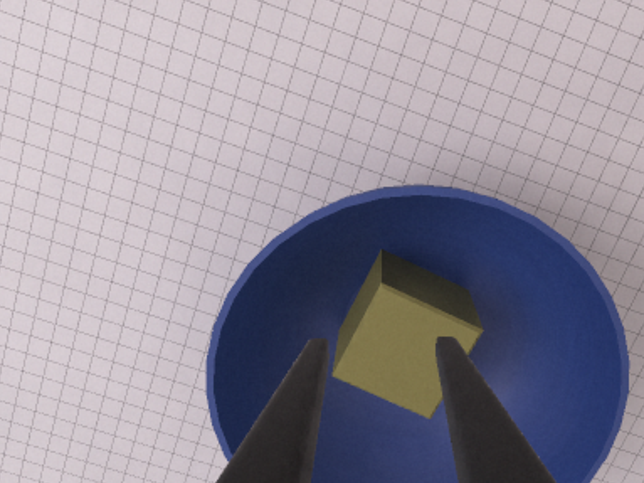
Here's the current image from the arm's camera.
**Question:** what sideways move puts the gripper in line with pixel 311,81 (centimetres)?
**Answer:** left 2.9 centimetres

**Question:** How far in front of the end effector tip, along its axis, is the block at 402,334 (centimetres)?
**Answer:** 9.7 centimetres

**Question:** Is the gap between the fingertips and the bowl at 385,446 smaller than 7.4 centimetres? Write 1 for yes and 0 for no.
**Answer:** 0

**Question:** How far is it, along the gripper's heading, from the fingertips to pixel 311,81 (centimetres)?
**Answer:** 14.7 centimetres

